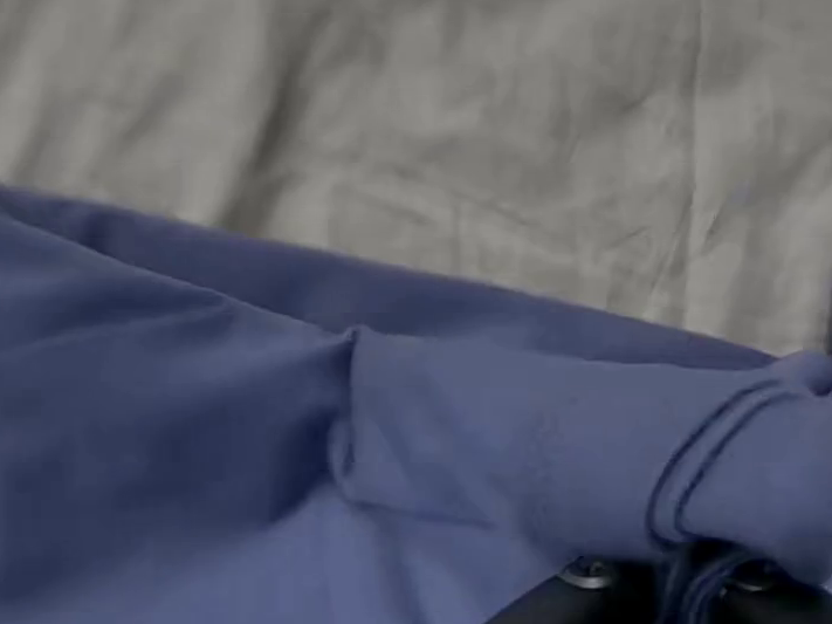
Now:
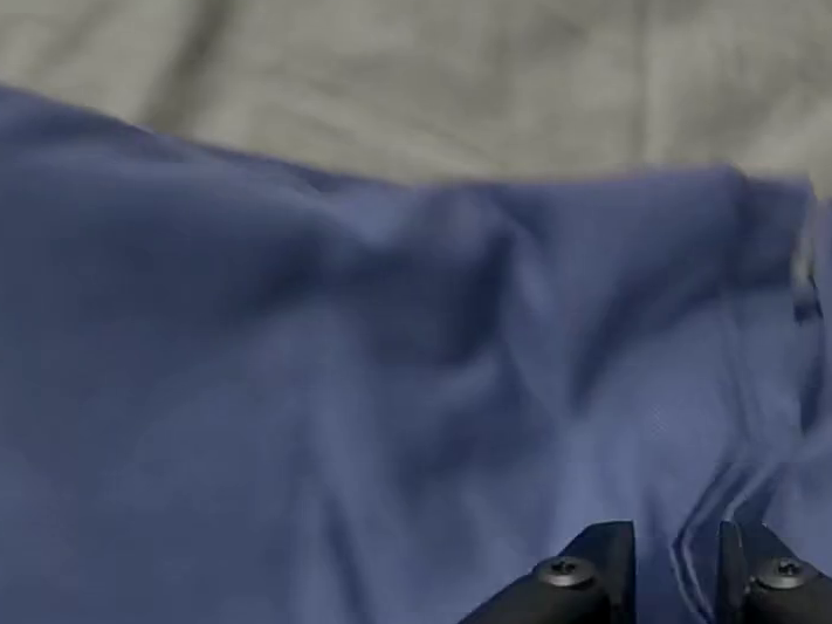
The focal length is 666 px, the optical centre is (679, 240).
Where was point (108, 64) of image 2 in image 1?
[182, 151]
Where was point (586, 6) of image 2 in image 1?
[639, 75]
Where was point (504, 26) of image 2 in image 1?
[564, 100]
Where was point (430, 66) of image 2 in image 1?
[494, 145]
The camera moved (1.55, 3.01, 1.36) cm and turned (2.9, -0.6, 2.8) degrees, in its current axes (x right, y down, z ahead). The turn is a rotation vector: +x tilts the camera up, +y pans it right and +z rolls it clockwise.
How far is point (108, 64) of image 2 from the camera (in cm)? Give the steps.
In image 1: (182, 151)
Lens distortion: too large to triangulate
Estimated depth ≈ 10.8 cm
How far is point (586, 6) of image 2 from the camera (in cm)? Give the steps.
In image 1: (639, 75)
Lens distortion: too large to triangulate
Estimated depth ≈ 19.1 cm
